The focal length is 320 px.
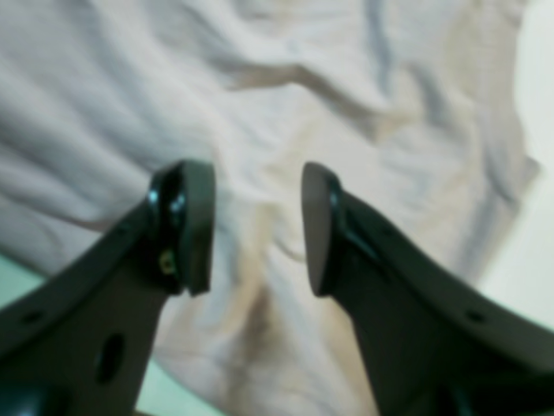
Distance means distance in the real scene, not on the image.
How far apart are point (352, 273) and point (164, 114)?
5.00 inches

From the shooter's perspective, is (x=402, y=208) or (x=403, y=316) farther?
(x=402, y=208)

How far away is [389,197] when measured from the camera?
180 millimetres

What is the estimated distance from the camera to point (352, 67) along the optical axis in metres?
0.179

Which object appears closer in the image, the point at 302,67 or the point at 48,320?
the point at 48,320

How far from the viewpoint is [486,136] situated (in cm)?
19.1

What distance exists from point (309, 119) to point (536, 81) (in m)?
0.141

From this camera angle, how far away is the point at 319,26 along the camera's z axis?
0.176 meters

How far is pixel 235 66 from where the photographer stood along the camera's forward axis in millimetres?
170

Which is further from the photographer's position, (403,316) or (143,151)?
(143,151)

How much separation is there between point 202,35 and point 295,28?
0.168 feet

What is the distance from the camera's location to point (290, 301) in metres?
0.172

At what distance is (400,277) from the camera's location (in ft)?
0.220

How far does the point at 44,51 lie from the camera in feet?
0.510

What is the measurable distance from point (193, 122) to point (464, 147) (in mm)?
154

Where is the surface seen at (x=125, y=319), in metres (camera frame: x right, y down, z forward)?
(-0.036, 0.026, 0.073)

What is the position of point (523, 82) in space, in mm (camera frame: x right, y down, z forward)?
(146, -74, 196)

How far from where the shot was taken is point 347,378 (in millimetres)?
177

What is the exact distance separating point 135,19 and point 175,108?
2.08 inches

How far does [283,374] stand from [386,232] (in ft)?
0.412

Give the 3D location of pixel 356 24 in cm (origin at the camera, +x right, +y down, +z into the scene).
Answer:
(4.4, -10.3, 18.0)
